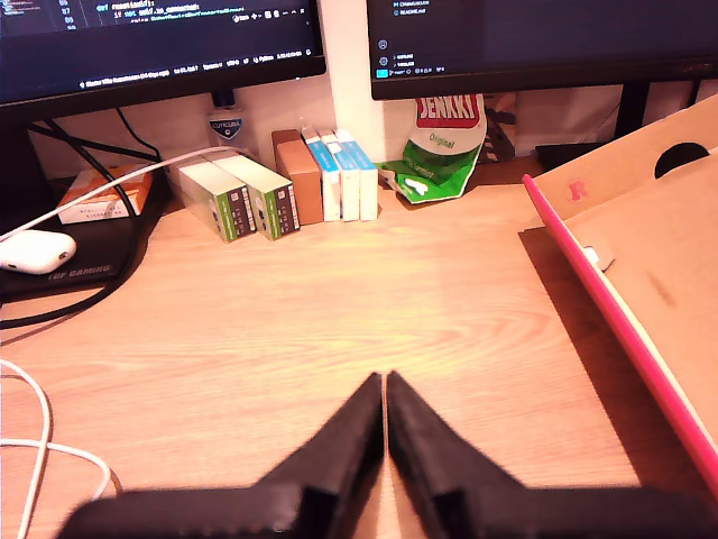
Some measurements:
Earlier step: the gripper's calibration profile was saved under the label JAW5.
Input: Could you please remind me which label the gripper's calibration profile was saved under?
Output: The calibration profile was saved under the label JAW5.
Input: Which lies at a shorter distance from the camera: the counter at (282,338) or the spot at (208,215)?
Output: The counter at (282,338)
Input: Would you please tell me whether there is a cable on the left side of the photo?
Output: Yes, there are cables on the left side.
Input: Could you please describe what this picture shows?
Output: A wooden desk is seen from above a dark gripper, with two monitors, a row of small boxes, a green and white Jenkki bag, some cables and an open cardboard box with a red edge.
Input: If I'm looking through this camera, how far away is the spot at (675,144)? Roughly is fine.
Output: 385 millimeters
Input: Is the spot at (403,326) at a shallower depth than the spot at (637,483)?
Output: No
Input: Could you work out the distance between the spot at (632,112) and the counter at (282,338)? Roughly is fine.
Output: 451 millimeters
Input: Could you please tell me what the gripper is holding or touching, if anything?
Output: Nothing, as far as can be seen.
